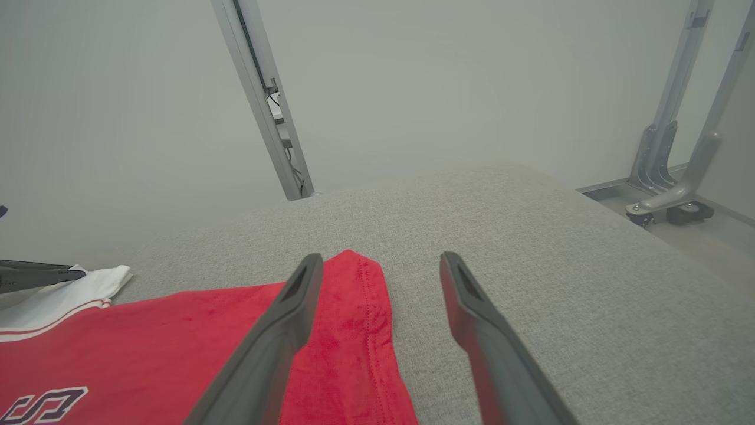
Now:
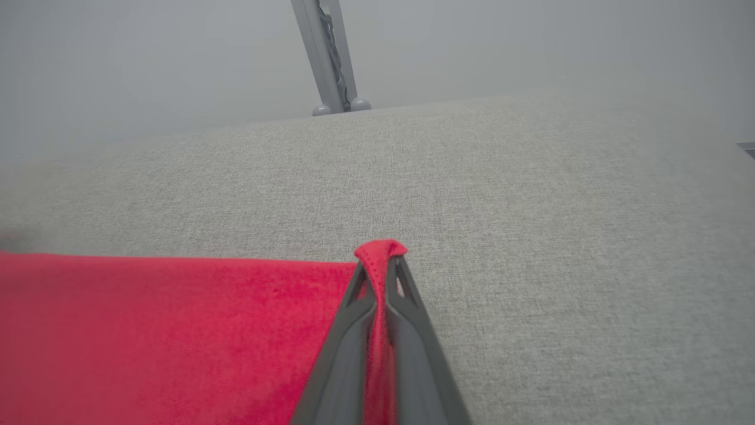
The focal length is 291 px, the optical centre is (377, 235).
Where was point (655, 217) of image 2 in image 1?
[495, 213]
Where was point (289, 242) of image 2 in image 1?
[295, 259]
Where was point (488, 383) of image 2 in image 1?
[418, 290]
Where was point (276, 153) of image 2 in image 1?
[272, 221]
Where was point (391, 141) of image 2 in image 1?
[348, 204]
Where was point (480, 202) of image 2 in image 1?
[404, 222]
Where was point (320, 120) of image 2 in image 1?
[296, 201]
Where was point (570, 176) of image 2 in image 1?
[450, 204]
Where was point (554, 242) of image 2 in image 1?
[444, 232]
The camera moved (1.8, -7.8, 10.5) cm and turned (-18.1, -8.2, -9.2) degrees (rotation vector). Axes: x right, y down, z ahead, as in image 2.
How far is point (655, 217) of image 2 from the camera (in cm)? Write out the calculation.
In image 1: (495, 213)
Lens distortion: too large to triangulate
Estimated depth ≈ 15.4 cm
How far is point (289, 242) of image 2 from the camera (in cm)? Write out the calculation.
In image 1: (295, 259)
Lens distortion: small
Without the rotation = (295, 259) rotated by (18.1, 8.2, 9.2) degrees = (342, 156)
Parallax in y = 156 − 242 = -86 px
Pixels from centre = 156 − 235 = -79 px
Depth = (focal length × move down − pixels from centre × move ahead) / parallax = (291 × (-7.8) − (-79) × 10.5) / (-86) = (-2269.8 − (-829.5)) / (-86) = -1440.3 / (-86) = 16.7 cm
